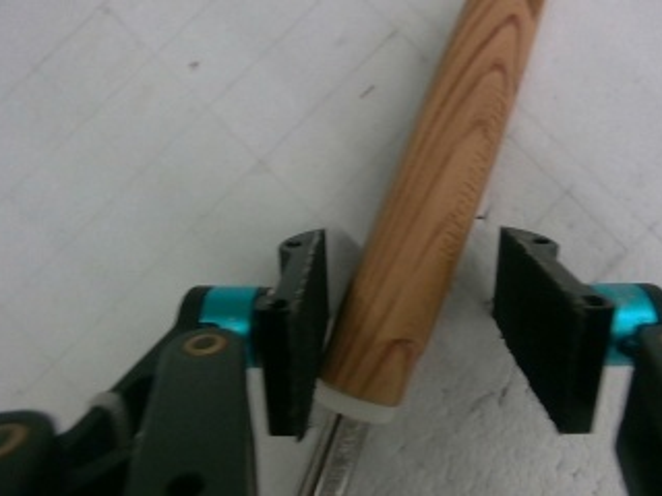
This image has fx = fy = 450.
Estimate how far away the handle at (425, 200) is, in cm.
9.3
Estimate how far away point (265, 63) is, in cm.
10.7
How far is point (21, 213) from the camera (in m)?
0.11
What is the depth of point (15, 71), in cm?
10.9
